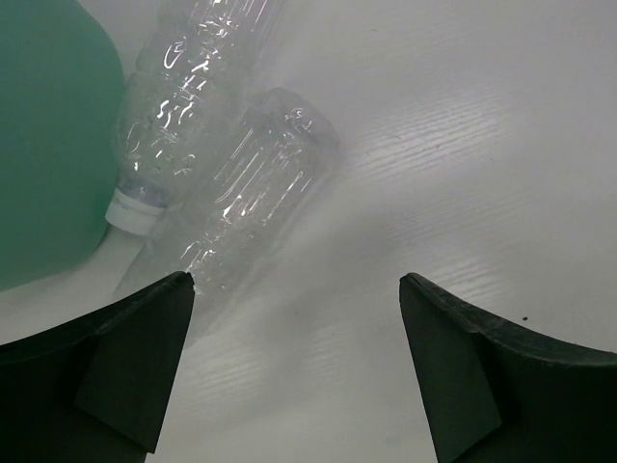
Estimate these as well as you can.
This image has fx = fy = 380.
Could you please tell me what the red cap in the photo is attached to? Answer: The cap is white, not red; it's on a bottle.
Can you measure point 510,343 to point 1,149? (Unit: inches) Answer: 7.4
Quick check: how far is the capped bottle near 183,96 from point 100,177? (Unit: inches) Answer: 2.8
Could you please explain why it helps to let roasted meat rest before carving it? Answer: Resting helps the meat hold on to its juices when it is cut.
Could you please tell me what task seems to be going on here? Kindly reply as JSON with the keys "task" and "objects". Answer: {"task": "apparently reaching to pick up a bottle", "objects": ["clear plastic bottles", "green container"]}
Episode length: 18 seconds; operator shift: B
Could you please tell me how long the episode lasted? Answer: 18 seconds
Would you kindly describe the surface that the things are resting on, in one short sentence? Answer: They are resting on a smooth, pale, slightly shiny surface.
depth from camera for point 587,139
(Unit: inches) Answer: 10.8
